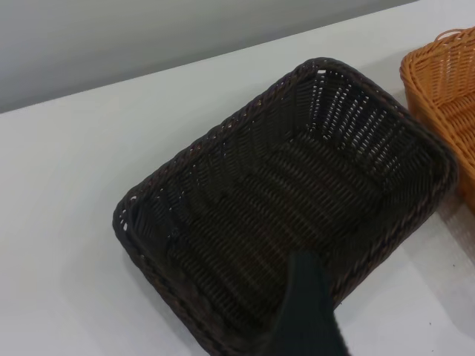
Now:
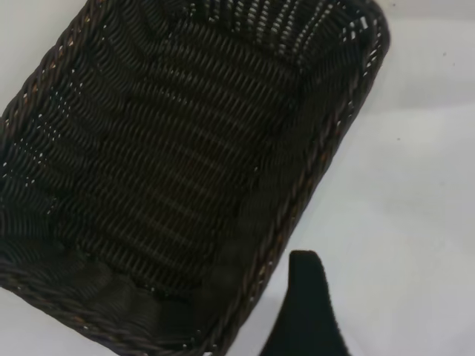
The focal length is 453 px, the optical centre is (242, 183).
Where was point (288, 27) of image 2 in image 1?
[381, 155]
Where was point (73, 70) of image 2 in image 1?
[224, 143]
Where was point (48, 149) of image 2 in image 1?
[188, 190]
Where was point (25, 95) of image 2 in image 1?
[191, 149]
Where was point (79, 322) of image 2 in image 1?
[176, 305]
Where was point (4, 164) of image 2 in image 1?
[161, 189]
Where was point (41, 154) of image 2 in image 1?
[182, 192]
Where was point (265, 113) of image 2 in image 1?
[347, 213]
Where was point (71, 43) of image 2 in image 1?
[230, 126]
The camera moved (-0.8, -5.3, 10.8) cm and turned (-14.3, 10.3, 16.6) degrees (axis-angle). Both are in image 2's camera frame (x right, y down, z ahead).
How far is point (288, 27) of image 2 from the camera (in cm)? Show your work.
Match in image 1: (381, 155)
Lens distortion: small
Without the rotation = (381, 155) rotated by (14.3, -10.3, -16.6) degrees = (271, 13)
Disparity in x = 271 − 288 = -17 px
Pixels from centre = 271 − 242 = 29 px
Depth = (focal length × move right − pixels from centre × move ahead) / disparity = (453 × (-0.8) − 29 × 10.8) / (-17) = (-362.4 − 313.2) / (-17) = -675.6 / (-17) = 39.7 cm
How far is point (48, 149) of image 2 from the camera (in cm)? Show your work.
Match in image 1: (188, 190)
Lens distortion: small
Without the rotation = (188, 190) rotated by (14.3, -10.3, -16.6) degrees = (89, 103)
Disparity in y = 103 − 149 = -46 px
Pixels from centre = 103 − 183 = -80 px
Depth = (focal length × move down − pixels from centre × move ahead) / disparity = (453 × (-5.3) − (-80) × 10.8) / (-46) = (-2400.9 − (-864)) / (-46) = -1536.9 / (-46) = 33.4 cm
